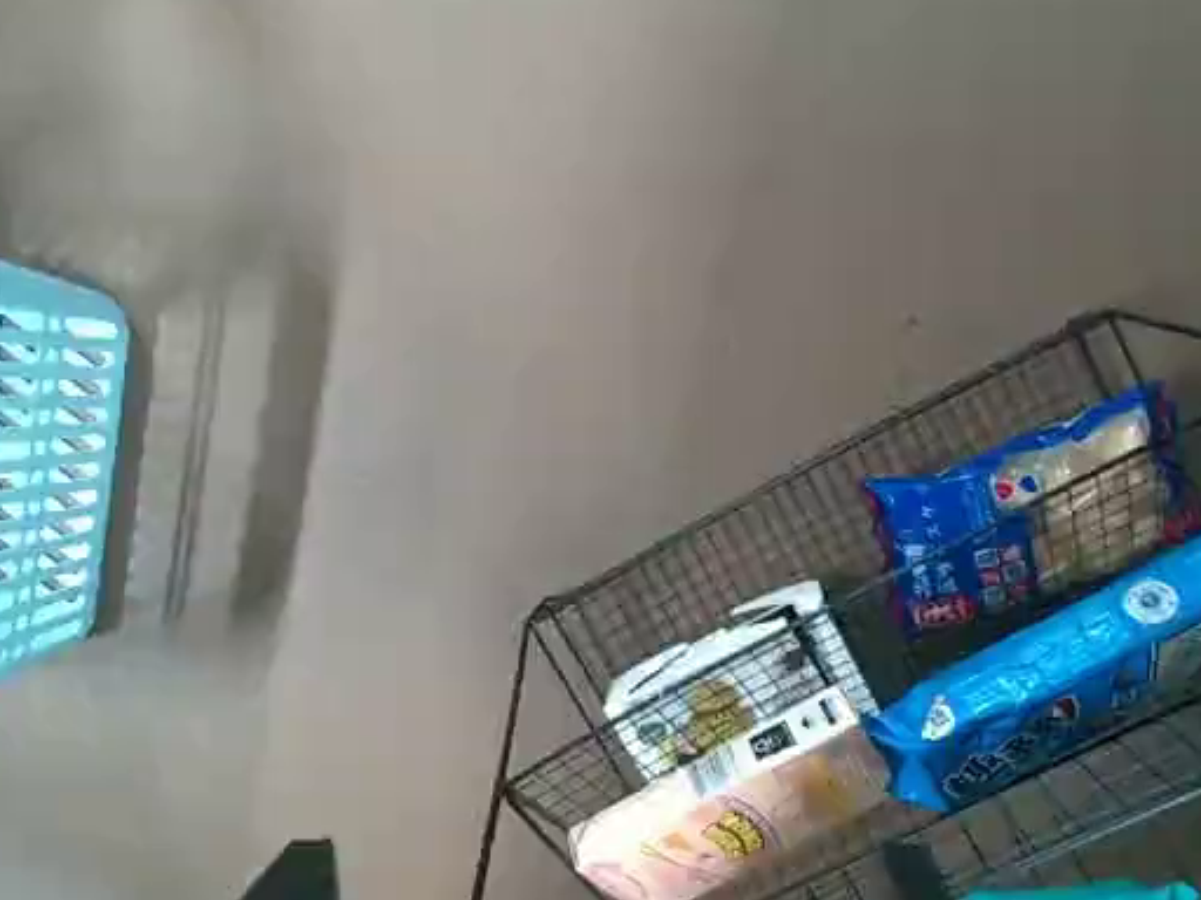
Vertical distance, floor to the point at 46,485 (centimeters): 7.7
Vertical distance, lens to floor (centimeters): 61.2
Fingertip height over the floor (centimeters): 46.7
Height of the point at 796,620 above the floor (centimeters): 6.2
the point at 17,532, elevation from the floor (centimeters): 9.9
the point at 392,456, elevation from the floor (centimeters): 0.0
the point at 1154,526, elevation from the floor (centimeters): 4.4
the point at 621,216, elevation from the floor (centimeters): 0.0
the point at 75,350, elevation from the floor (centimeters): 6.3
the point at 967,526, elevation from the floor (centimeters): 5.9
